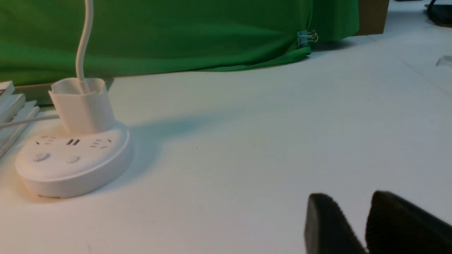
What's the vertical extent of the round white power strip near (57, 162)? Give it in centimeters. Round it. 3cm
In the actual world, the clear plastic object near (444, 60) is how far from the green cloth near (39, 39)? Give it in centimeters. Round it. 75cm
